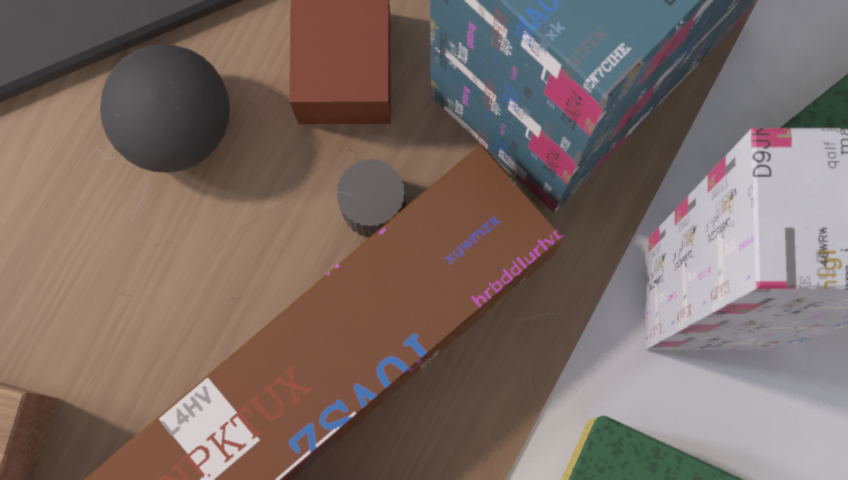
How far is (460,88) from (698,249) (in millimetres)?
105

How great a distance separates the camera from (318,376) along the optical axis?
483mm

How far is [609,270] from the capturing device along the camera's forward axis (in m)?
0.526

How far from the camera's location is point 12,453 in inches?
18.94

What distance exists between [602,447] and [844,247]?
160 millimetres

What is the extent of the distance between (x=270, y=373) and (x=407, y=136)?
0.335 feet

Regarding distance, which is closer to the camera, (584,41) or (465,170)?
(584,41)

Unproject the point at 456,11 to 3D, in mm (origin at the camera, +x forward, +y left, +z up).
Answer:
(410, -9, 61)

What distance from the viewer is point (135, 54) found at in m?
0.503

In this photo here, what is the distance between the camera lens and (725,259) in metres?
0.378

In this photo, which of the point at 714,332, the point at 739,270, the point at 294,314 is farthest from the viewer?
the point at 294,314

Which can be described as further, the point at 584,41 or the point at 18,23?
the point at 18,23

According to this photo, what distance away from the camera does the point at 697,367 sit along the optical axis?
522 millimetres

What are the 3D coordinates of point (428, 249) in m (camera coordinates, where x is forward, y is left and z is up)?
(0.488, -0.001, -0.003)

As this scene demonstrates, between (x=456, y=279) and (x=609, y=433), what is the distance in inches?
2.70

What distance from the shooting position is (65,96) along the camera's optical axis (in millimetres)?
536

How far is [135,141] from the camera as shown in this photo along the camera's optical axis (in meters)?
0.497

